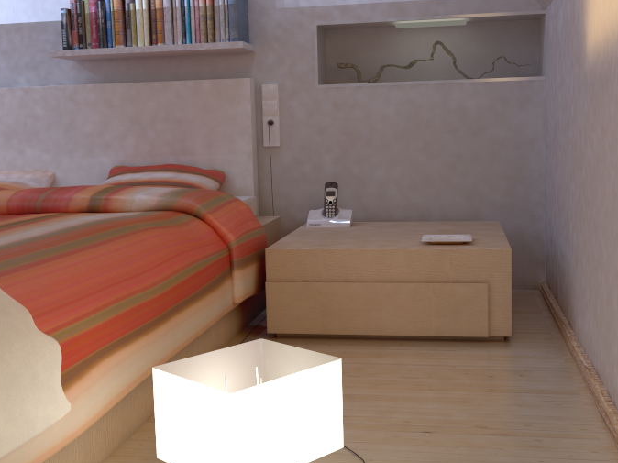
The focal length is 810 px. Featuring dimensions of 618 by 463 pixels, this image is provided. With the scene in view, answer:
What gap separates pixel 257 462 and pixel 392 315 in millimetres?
1544

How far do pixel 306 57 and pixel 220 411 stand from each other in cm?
265

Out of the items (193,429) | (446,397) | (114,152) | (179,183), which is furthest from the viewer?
(114,152)

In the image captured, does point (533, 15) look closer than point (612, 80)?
No

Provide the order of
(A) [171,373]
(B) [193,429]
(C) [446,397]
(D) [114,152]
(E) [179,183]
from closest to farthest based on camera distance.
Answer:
(B) [193,429]
(A) [171,373]
(C) [446,397]
(E) [179,183]
(D) [114,152]

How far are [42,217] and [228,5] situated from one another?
4.86 ft

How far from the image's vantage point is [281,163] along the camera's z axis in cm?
382

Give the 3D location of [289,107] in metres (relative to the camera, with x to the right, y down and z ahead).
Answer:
(-0.09, -0.58, 3.78)

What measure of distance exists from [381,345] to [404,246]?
36 cm

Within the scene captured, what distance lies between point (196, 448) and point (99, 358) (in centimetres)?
43

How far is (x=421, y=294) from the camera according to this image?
111 inches

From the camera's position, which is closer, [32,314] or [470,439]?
[32,314]

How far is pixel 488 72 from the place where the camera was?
3.89 m

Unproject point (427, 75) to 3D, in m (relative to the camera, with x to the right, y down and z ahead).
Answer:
(0.58, -0.76, 3.94)

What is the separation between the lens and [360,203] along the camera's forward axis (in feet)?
12.4

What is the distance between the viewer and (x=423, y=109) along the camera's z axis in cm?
367

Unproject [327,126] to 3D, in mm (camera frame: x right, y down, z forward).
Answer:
(87, -485, 3761)

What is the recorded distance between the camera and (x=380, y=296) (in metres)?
2.85

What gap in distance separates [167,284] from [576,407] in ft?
3.68

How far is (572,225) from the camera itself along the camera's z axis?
9.01ft

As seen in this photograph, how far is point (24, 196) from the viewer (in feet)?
9.43

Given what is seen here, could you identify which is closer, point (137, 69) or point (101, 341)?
point (101, 341)

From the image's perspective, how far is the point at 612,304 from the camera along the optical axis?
205 cm
